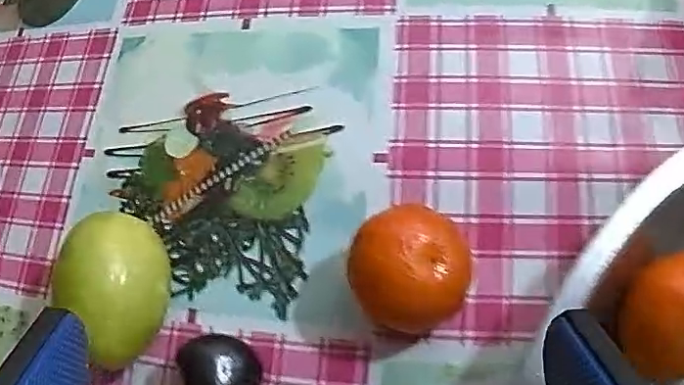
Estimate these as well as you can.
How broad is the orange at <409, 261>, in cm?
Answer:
3.5
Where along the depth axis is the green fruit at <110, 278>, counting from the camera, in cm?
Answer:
16.8
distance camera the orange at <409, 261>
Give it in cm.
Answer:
15.7
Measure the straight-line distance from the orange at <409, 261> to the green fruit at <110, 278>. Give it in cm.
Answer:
8.7
